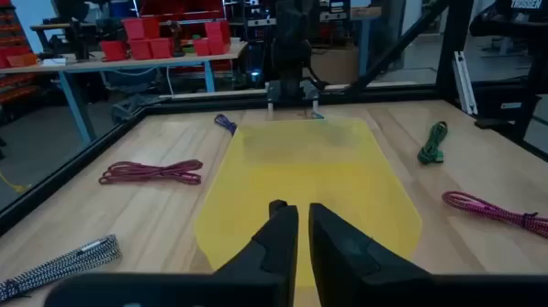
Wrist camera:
fingertip approach offset of the yellow tray @ column 303, row 161 (millimetres) ... 349
